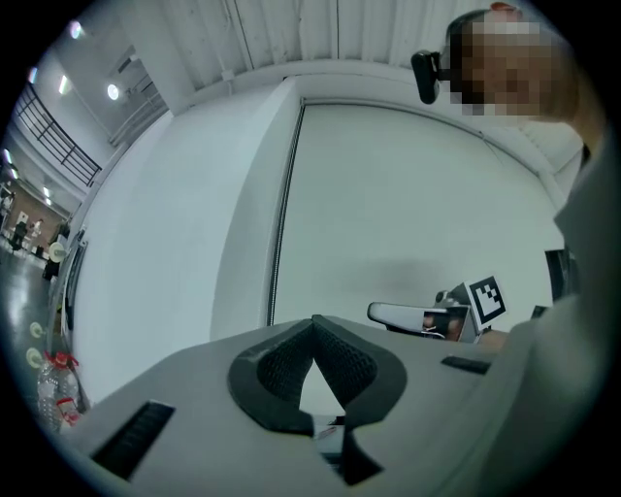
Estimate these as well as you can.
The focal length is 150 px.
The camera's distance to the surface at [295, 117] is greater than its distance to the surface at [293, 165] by 10.1 cm.
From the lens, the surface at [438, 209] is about 43.8 cm away.
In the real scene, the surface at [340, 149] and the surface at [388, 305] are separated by 66.2 cm, point to point.
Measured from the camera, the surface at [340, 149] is 58.2 cm away.
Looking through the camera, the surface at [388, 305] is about 17.9 cm away.
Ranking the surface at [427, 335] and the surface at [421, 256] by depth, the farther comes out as the surface at [421, 256].
